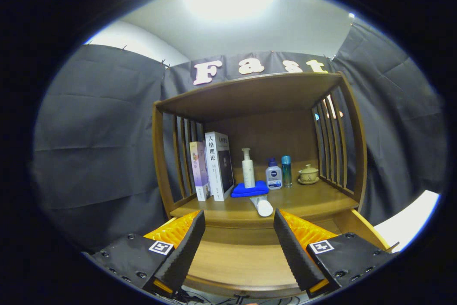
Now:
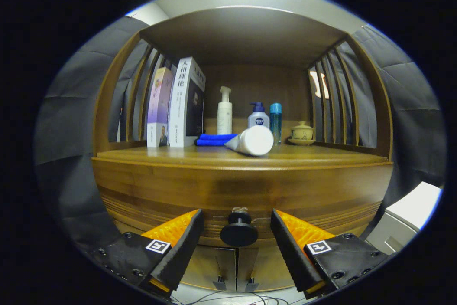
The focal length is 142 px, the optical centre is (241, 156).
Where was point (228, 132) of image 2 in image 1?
[252, 183]
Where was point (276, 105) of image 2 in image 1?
[286, 157]
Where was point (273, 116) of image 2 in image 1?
[285, 166]
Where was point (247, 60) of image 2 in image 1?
[255, 111]
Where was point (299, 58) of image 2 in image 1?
[303, 101]
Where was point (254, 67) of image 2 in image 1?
[263, 114]
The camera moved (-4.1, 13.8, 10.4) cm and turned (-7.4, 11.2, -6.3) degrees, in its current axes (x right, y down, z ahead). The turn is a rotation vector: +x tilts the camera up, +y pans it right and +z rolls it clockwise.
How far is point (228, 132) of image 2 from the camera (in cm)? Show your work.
Match in image 1: (252, 183)
Lens distortion: too large to triangulate
Depth by eye ≈ 44.8 cm
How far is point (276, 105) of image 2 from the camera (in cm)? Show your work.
Match in image 1: (286, 157)
Lens distortion: too large to triangulate
Depth by eye ≈ 42.7 cm
